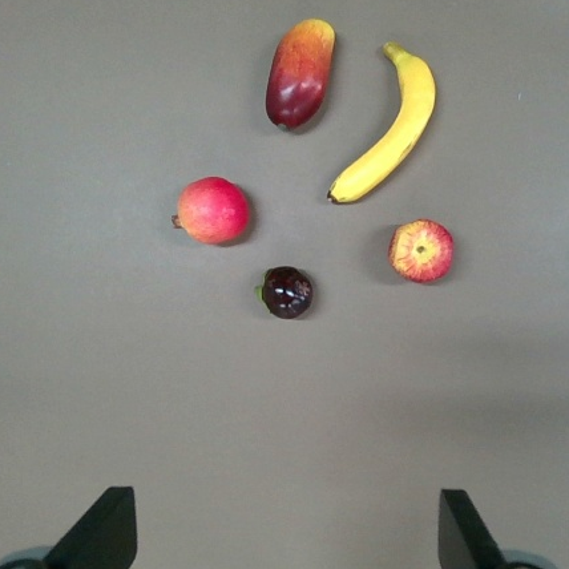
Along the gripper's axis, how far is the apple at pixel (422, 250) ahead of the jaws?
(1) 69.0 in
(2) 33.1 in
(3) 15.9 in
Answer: (3) 15.9 in
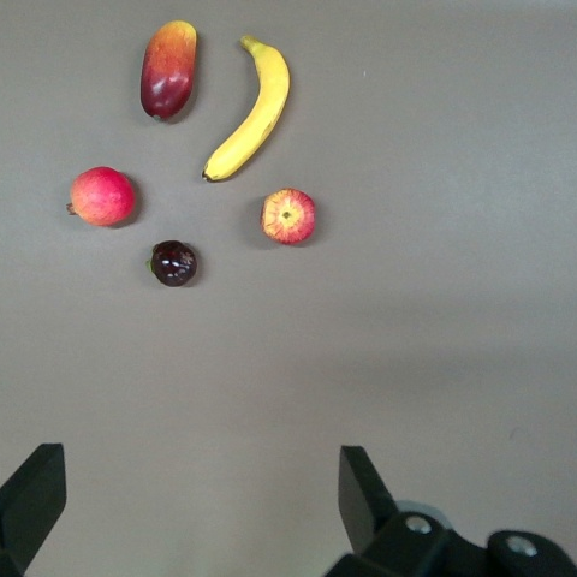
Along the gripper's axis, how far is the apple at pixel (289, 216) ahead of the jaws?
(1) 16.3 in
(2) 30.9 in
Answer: (1) 16.3 in
